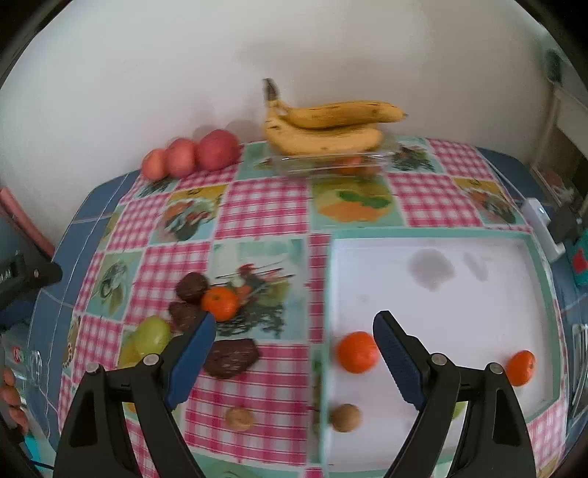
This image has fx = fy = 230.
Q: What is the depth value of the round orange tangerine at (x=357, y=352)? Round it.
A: About 6 inches.
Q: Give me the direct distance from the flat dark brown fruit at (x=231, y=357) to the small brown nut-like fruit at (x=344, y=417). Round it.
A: About 4 inches.
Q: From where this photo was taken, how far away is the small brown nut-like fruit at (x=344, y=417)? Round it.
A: About 5 inches.
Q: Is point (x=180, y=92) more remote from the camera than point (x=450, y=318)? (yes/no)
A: Yes.
